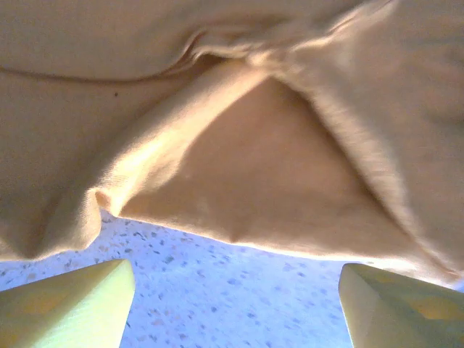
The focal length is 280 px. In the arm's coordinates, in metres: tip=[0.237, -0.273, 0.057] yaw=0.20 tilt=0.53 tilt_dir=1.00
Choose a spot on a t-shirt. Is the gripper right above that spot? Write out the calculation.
T-shirt: pixel (239, 167)
Going straight down, the gripper lands at: (197, 233)
Error right in the image ~ 0.023 m
Error up in the image ~ 0.032 m
Image right, in the arm's axes = (cos(yaw), sin(yaw)) = (cos(0.20), sin(0.20)) = (0.980, 0.199)
Image up, in the arm's axes = (-sin(yaw), cos(yaw)) = (-0.199, 0.980)
Move = error right * image right + error up * image up = 0.023 * (0.980, 0.199) + 0.032 * (-0.199, 0.980) = (0.016, 0.036) m
Goal = tip + move = (0.237, -0.273) + (0.016, 0.036) = (0.253, -0.237) m
Distance to move = sqrt(0.016**2 + 0.036**2) = 0.039 m
Lined up (within 0.02 m)? 0.039 >= 0.02, so no
